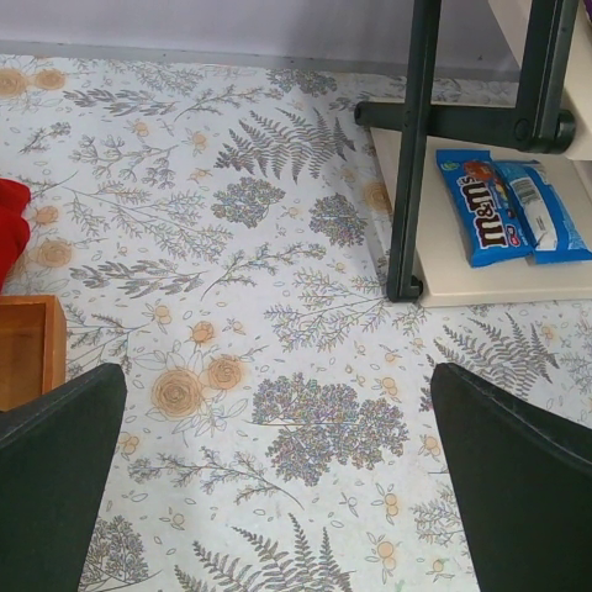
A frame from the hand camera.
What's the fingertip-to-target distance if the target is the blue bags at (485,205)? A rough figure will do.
About 16 inches straight-line.

